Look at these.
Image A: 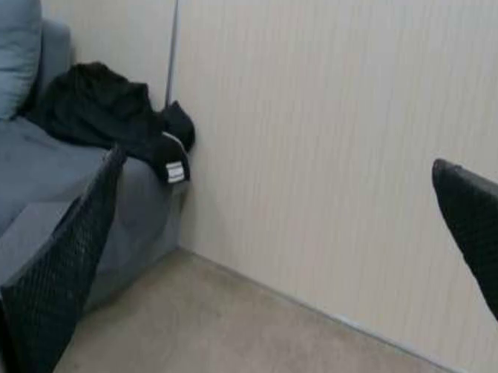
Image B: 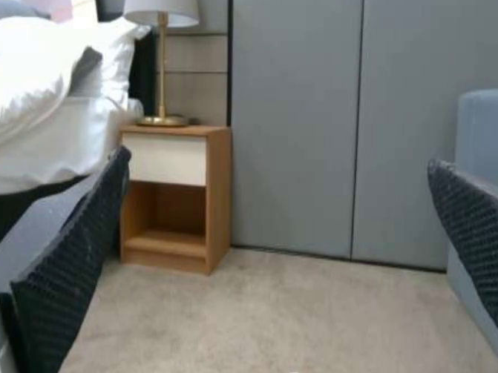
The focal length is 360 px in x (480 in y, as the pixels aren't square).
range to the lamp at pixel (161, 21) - 1477 millimeters.
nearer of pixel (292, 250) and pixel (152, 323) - Pixel (152, 323).
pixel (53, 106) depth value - 1082 millimeters.
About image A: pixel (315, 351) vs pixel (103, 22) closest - Pixel (315, 351).
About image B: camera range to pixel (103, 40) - 1438 millimeters.
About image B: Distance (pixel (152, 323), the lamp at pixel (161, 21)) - 897 millimeters.
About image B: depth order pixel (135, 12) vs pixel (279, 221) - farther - Pixel (279, 221).
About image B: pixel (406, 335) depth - 1081 millimeters.
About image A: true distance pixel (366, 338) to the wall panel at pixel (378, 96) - 533 millimeters.
